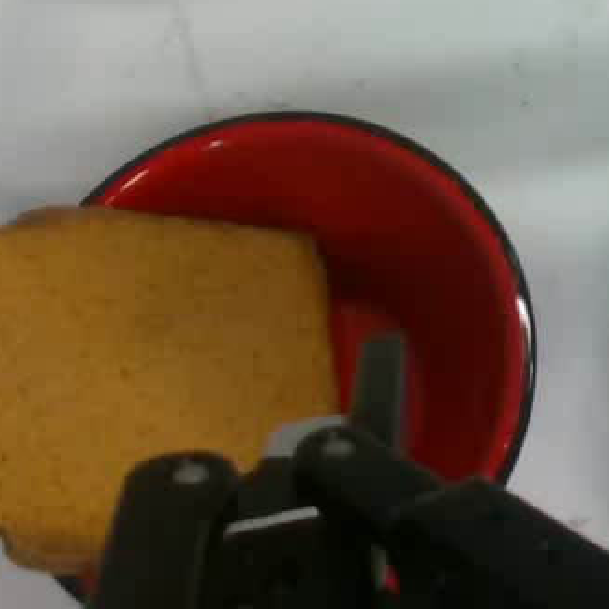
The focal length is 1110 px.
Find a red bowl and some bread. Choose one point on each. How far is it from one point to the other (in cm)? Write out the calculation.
Red bowl: at (419, 259), depth ≈ 35.4 cm
Bread: at (56, 349), depth ≈ 30.7 cm
Difference across the image ≈ 10.0 cm
Depth difference = 35.4 − 30.7 = 4.7 cm
Distance = √(difference across the image² + depth difference²) = √(10.0² + 4.7²) = 11.0 cm
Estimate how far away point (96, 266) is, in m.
0.324
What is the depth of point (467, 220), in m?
0.332
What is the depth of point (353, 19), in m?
0.426
